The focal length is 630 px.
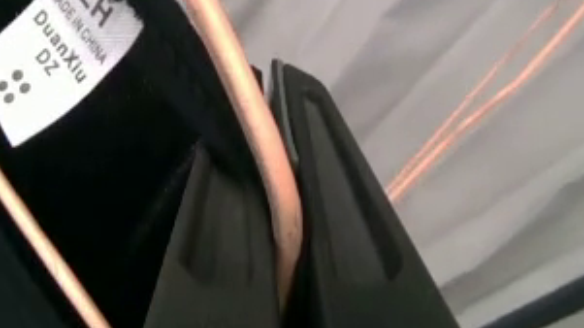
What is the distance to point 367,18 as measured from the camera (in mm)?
1395

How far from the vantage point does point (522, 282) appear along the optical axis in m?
1.27

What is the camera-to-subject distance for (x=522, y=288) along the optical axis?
4.129ft

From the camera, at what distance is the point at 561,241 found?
4.073 feet

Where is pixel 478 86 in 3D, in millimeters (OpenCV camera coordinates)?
(356, -153, 1265)

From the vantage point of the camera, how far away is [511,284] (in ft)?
4.30

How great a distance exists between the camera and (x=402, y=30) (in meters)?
1.35

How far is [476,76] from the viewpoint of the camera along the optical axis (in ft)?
4.22

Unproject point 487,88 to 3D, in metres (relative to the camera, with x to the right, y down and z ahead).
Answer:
(0.370, -0.147, 1.251)

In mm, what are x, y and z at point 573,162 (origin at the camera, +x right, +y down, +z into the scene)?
(493, -7, 1189)

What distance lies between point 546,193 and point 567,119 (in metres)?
0.14

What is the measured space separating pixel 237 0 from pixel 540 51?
0.71 metres

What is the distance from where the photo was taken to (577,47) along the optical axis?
111.9 cm

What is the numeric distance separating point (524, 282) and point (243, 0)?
0.89 meters

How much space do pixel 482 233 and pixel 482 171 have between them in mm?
124

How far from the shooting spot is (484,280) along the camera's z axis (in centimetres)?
136.0
